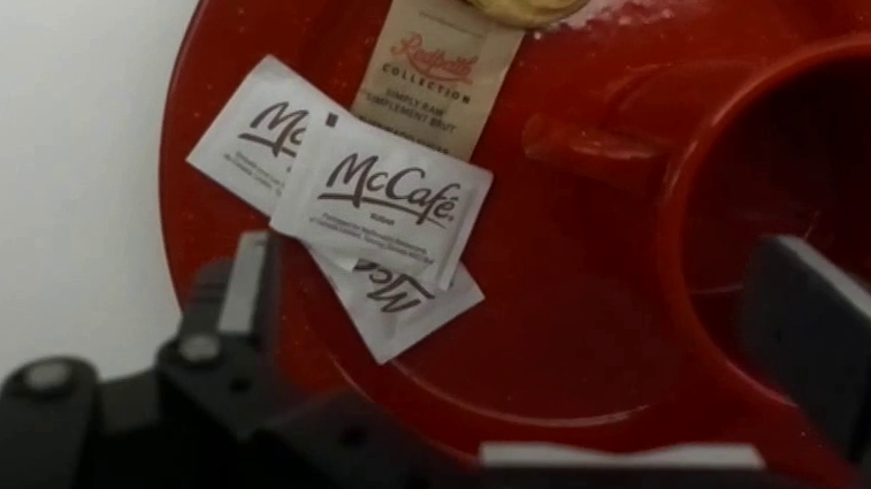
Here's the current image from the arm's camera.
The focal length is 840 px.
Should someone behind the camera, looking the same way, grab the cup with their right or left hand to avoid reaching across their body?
Right.

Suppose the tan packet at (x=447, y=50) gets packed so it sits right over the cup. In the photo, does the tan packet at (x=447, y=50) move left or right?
Right.

